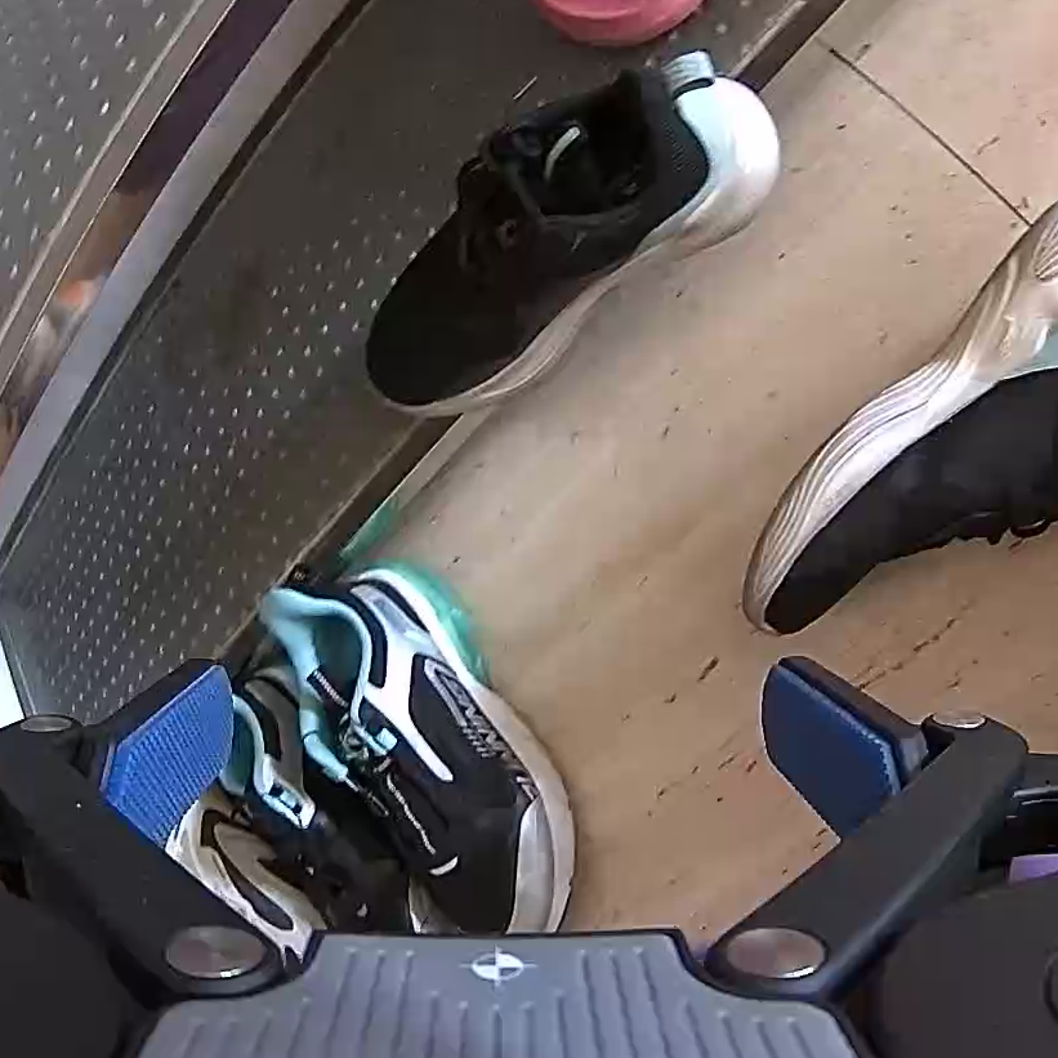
Q: For a 120 mm opening, is the white-and-black sneaker at <650, 168> narrow enough?
A: Yes.
Q: What is the depth value of the white-and-black sneaker at <650, 168>? Tell me briefly.
A: Maybe 385 mm.
Q: If I'm looking through this camera, how far away is the perforated metal shoe rack at <213, 75>? Tell me briefly.
A: 302 mm from the camera.
